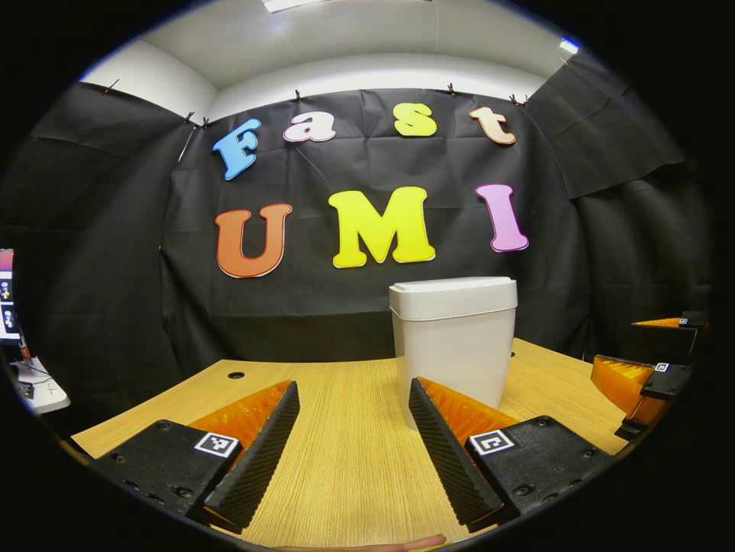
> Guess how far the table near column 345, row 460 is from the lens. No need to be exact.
24cm.
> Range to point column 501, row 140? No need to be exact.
78cm.
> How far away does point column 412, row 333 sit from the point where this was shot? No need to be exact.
31cm.
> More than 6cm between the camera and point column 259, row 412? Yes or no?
Yes.
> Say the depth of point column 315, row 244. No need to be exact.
76cm.
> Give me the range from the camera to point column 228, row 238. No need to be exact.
73cm.
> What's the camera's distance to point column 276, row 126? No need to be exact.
80cm.
